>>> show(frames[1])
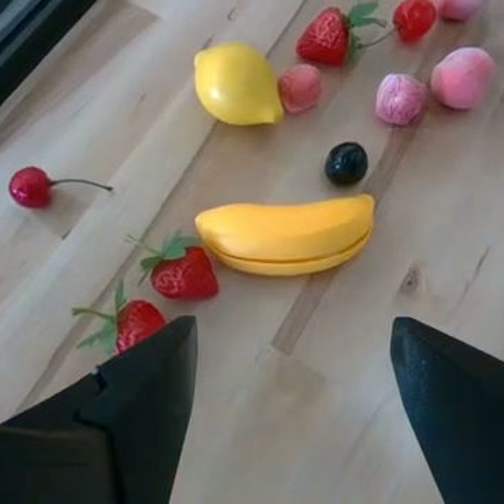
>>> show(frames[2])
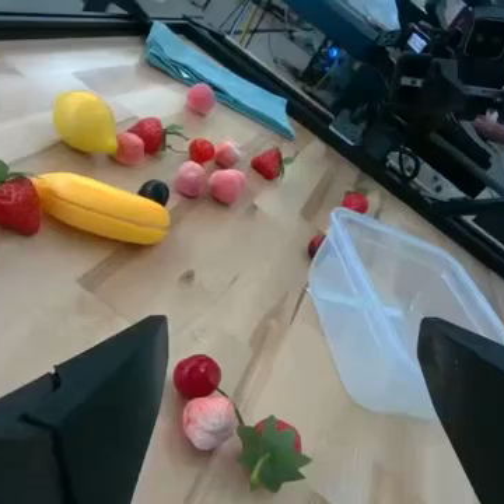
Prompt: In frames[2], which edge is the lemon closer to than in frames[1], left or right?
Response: left

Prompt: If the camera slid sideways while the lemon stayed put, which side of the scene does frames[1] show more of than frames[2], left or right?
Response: left

